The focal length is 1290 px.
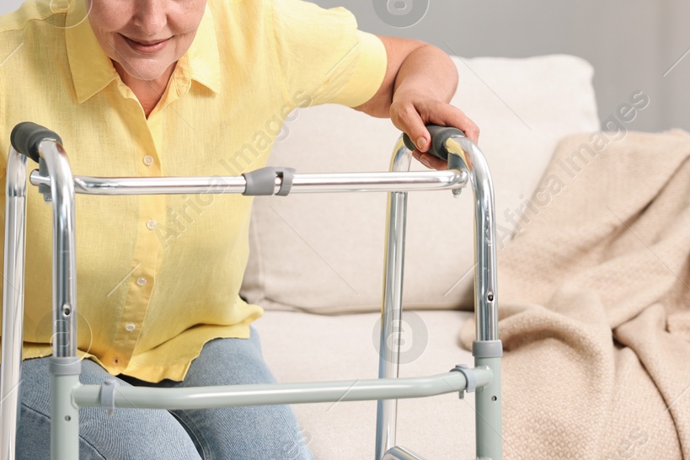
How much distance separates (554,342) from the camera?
1.86 meters

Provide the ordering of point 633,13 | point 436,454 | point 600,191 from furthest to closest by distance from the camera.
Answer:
point 633,13
point 600,191
point 436,454

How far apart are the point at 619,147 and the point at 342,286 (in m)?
0.55

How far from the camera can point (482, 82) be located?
226 centimetres

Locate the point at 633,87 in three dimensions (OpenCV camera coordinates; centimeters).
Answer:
(85, -42, 387)

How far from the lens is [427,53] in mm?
1577

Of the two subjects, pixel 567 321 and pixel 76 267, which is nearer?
pixel 76 267

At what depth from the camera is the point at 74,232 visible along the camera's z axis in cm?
110

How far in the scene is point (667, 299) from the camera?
210cm

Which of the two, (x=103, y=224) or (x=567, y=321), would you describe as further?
(x=567, y=321)

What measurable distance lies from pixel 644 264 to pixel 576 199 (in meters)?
0.18

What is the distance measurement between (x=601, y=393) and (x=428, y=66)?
0.50 meters

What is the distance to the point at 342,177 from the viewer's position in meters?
1.21

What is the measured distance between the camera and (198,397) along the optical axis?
3.64 feet

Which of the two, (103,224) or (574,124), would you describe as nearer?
(103,224)

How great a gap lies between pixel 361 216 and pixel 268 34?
27.2 inches

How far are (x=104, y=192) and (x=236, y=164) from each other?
0.32 m

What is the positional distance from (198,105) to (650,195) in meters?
1.02

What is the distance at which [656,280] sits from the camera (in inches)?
81.4

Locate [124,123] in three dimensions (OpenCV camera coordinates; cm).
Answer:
(-24, -11, 136)

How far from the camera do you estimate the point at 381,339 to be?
152cm

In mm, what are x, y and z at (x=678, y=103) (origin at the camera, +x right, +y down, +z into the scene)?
(965, -370, 3822)

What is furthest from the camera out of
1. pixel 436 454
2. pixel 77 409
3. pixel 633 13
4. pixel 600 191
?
pixel 633 13
